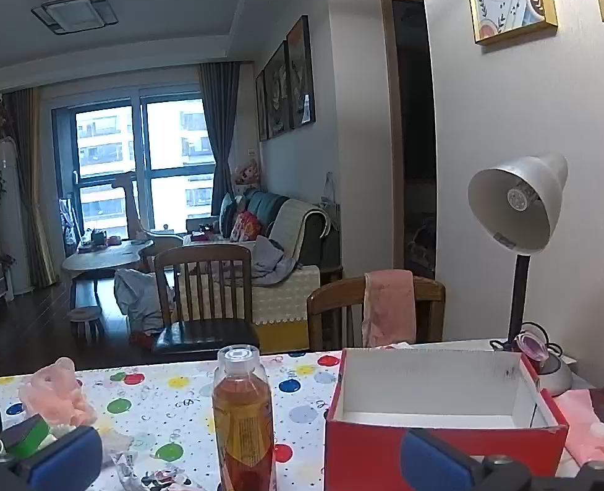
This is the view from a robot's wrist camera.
Taking depth into account, the desk lamp at [520, 205] and the tea bottle at [243, 428] are 0.48 metres apart.
Measured from the camera, the farther of the spot at pixel [55, 81] and the desk lamp at [520, 205] is the spot at pixel [55, 81].
In this image, the depth of the tea bottle at [243, 428] is roughly 0.45 metres.
